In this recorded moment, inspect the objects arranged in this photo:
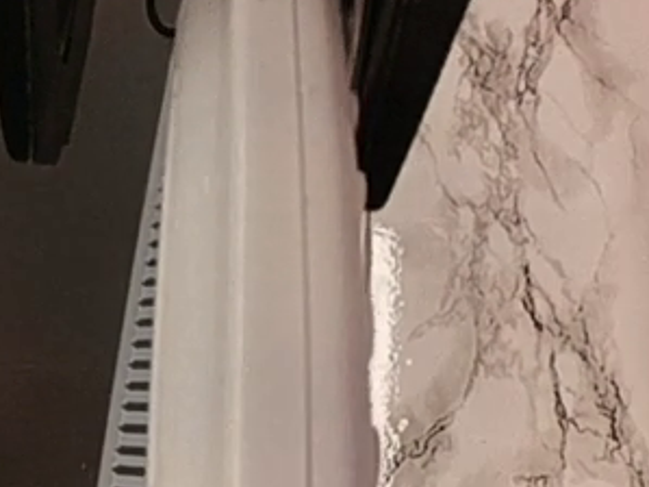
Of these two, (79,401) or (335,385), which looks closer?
(335,385)

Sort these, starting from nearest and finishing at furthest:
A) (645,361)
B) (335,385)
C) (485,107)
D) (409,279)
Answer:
1. (335,385)
2. (645,361)
3. (409,279)
4. (485,107)

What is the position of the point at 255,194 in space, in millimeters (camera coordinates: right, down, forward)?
(-7, -5, 73)

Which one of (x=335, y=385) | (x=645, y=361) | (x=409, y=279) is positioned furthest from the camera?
(x=409, y=279)

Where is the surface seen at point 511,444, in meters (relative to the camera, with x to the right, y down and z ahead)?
(0.075, 0.079, 0.285)

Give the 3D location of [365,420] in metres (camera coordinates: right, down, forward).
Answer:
(0.004, 0.016, 0.066)

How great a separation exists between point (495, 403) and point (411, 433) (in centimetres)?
3.7

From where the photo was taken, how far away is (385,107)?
3.57 inches

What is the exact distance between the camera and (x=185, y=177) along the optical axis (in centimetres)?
7.9

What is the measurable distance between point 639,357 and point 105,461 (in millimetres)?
246

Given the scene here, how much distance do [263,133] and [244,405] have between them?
0.091 feet

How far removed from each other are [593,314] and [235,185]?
25.5cm

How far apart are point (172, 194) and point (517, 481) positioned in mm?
239

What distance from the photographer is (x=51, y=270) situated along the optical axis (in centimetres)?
40.3

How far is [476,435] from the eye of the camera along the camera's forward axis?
11.46 inches

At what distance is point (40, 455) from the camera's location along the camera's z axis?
1.159 ft

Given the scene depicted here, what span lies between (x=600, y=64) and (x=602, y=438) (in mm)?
177

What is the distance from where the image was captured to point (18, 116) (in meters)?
0.089

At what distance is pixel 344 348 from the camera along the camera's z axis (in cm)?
6.7

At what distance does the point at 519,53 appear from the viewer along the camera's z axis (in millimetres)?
362

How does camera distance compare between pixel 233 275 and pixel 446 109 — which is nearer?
pixel 233 275

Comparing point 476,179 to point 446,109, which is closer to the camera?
point 476,179

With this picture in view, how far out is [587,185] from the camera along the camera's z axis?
1.051 feet
